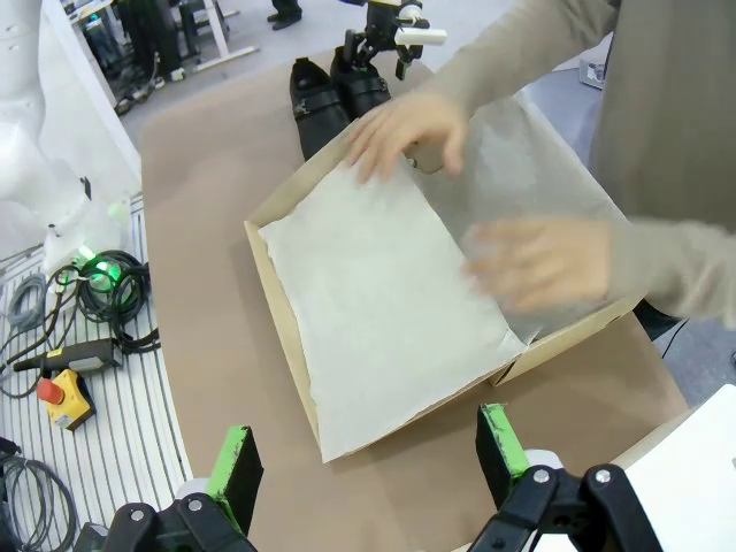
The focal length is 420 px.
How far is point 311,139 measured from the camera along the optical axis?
0.622 m

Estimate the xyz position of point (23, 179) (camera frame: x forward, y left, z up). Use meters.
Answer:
(0.489, 0.558, 0.170)

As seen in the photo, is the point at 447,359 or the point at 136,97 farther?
the point at 136,97

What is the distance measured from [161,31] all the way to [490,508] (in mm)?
3105

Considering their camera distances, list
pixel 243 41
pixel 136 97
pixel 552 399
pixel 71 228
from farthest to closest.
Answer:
pixel 243 41 → pixel 136 97 → pixel 71 228 → pixel 552 399

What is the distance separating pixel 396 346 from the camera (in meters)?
0.421

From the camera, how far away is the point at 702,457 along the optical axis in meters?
0.264

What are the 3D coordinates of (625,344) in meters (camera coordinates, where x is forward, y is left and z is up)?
(0.463, -0.331, -0.077)

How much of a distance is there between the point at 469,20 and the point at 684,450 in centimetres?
314.0

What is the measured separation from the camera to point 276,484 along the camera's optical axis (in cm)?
41.7

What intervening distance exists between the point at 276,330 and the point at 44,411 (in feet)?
1.808

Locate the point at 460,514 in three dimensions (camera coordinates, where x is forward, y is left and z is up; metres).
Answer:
(0.387, -0.097, -0.243)

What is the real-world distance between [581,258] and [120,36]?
3989 millimetres

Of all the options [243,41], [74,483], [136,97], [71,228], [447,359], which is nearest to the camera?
[447,359]

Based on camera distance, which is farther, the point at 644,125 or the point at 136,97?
the point at 136,97

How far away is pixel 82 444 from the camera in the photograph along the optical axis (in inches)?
22.42

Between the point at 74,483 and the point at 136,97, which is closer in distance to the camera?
the point at 74,483

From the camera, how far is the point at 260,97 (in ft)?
2.500

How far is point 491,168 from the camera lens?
549mm

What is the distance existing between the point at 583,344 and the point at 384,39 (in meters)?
0.539

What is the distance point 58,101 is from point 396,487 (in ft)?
6.090

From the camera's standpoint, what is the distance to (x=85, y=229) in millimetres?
662

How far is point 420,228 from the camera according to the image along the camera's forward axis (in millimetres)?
432
